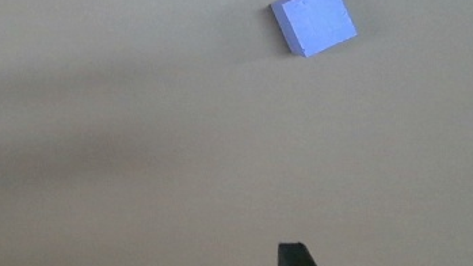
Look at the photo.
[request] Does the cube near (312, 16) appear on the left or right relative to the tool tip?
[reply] right
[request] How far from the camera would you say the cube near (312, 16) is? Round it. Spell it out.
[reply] fifty-four centimetres
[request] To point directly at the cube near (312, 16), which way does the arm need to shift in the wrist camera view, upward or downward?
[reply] up
